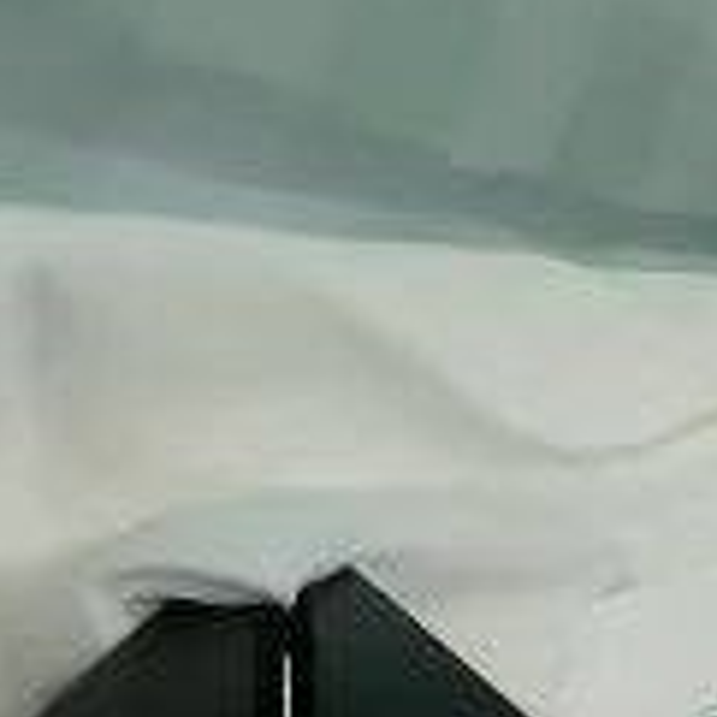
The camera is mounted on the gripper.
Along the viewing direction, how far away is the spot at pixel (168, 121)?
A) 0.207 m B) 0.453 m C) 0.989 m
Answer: A
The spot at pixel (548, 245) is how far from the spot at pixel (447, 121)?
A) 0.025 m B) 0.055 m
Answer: B
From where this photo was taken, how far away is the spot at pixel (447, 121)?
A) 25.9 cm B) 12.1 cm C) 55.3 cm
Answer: A
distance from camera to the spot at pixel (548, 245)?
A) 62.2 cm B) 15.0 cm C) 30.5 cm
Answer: C
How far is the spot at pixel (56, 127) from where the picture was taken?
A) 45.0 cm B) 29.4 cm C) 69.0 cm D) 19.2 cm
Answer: D
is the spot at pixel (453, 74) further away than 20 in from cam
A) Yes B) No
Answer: B
